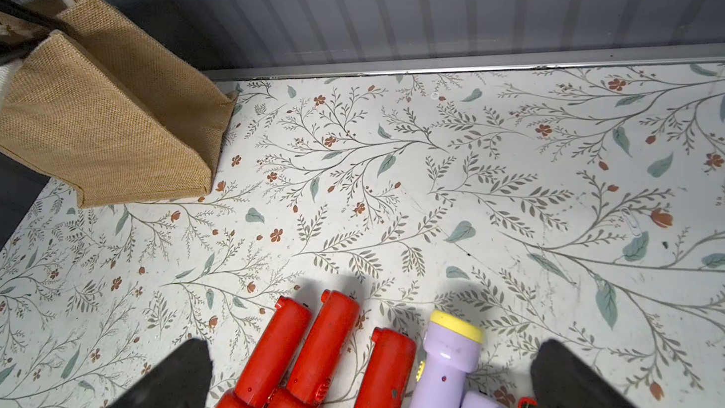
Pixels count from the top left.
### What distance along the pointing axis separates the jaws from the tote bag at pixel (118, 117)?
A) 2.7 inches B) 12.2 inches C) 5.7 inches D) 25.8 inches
B

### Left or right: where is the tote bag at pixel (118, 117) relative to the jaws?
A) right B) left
B

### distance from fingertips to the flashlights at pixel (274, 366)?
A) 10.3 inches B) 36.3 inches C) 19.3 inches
A

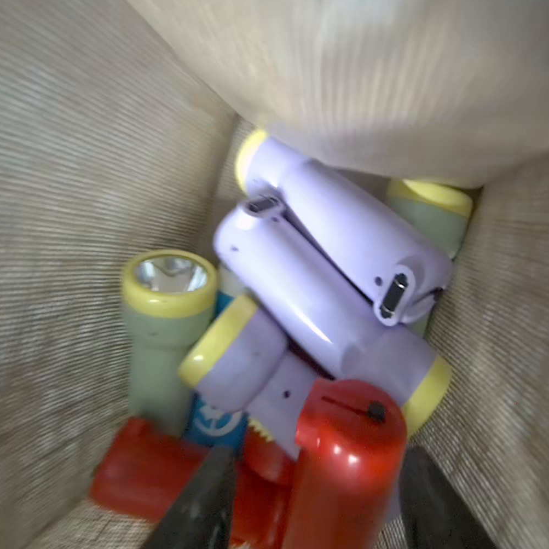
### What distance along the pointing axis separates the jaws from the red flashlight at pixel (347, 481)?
0.4 inches

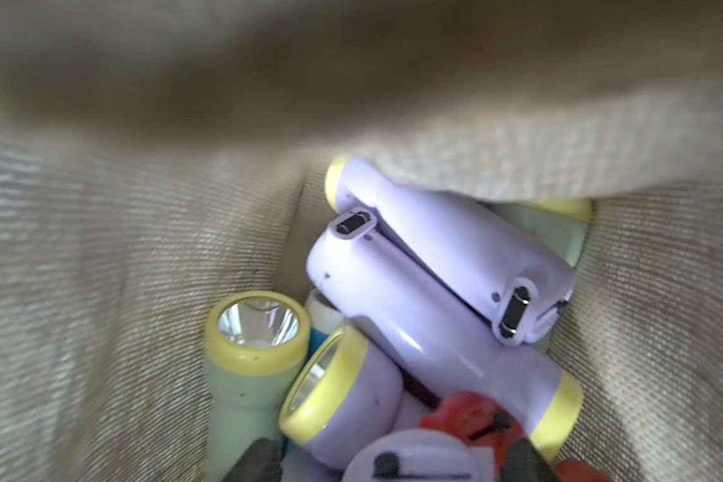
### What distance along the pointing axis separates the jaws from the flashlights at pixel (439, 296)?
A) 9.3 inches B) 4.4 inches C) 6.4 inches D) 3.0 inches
D

